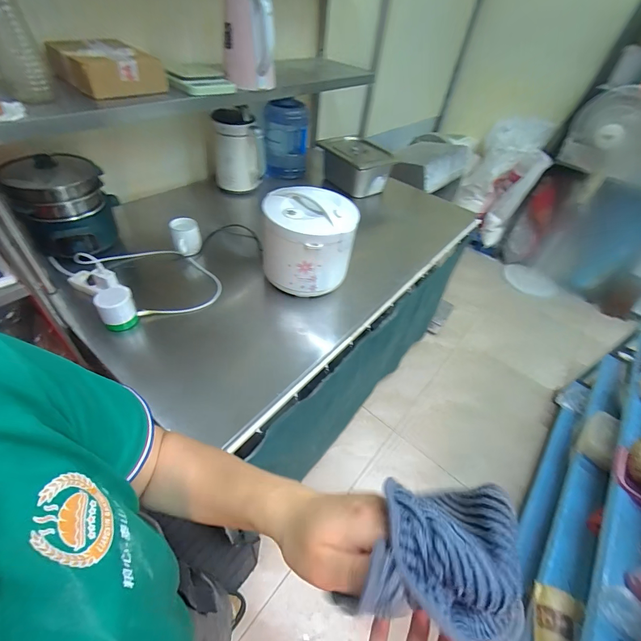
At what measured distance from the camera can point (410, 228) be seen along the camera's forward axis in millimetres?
1438

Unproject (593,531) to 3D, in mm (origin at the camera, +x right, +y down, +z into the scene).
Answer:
(811, 627, 974)

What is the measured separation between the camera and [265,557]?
1.16 meters

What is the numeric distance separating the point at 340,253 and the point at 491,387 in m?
1.40

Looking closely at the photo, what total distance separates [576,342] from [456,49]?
6.556 ft

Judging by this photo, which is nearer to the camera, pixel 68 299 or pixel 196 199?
pixel 68 299

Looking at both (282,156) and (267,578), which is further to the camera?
(282,156)

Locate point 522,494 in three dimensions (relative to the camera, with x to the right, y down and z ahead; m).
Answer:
(0.822, 0.709, 1.331)

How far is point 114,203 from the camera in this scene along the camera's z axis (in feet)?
3.32

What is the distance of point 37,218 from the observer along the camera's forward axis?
35.49 inches

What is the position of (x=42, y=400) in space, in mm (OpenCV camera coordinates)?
(-180, 51, 211)

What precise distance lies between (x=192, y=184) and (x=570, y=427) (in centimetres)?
195.2

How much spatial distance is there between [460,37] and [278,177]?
4.788ft

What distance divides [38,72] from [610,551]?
1.77m

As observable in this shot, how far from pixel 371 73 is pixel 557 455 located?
1763 mm

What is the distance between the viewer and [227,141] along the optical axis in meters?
1.31

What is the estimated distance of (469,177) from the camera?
8.233ft

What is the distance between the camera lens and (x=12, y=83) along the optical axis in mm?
733

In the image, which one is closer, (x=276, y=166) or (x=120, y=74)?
(x=120, y=74)

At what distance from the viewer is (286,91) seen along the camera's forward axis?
127.3cm

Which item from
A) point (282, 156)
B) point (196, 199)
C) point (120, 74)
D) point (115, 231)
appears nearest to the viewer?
point (120, 74)

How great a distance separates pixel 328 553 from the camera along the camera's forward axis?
0.21m

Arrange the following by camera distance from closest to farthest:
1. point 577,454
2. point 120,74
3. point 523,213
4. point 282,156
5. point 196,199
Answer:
point 120,74 < point 577,454 < point 196,199 < point 282,156 < point 523,213
